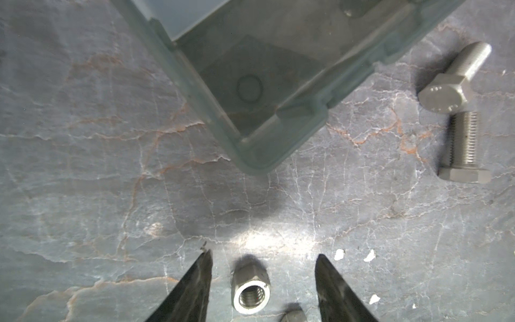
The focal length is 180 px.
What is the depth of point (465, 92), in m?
0.112
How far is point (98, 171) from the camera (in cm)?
9.5
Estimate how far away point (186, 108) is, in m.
0.100
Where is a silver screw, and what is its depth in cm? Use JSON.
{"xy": [464, 171], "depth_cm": 13.0}
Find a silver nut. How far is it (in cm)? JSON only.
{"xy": [251, 281], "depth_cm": 11.2}
